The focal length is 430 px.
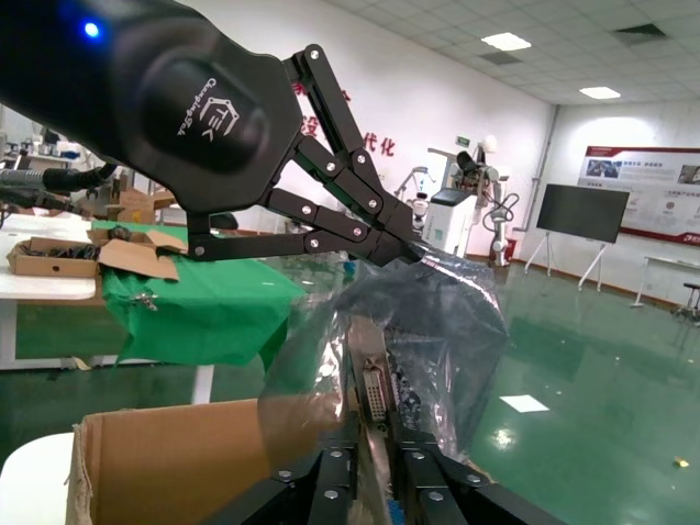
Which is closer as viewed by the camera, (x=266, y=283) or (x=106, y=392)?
(x=266, y=283)

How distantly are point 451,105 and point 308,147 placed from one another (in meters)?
8.016

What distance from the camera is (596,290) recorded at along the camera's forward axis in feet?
24.364

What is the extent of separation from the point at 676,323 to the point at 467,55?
5212 millimetres

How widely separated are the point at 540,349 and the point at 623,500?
6.586 ft

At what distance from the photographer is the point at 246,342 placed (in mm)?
1364

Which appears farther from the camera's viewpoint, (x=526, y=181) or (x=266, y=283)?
(x=526, y=181)

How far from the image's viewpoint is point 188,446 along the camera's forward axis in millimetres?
408

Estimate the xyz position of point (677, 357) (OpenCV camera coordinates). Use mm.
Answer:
(3381, 982, 4375)

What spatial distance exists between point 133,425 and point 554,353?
3.976m

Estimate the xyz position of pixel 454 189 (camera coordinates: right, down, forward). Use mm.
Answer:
(796, -558, 3287)

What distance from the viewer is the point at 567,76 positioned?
7.123 metres

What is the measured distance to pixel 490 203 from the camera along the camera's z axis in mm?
3206

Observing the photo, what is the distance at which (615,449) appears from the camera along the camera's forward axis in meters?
2.284

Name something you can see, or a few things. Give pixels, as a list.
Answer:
- graphics card (377,401)

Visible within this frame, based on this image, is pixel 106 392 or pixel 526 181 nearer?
pixel 106 392

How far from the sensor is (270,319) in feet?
4.548

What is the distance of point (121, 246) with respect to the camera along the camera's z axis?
1.461 m
